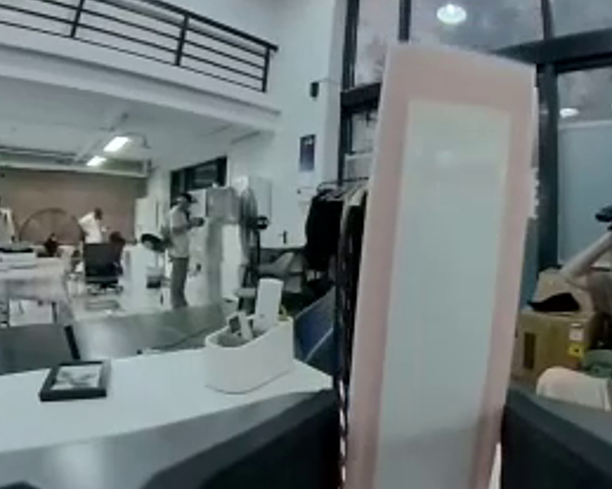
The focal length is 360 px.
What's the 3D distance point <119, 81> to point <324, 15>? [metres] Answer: Around 2.63 metres, point to point.
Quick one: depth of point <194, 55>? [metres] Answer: I'd say 4.43 metres.
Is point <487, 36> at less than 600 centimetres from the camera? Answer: Yes.
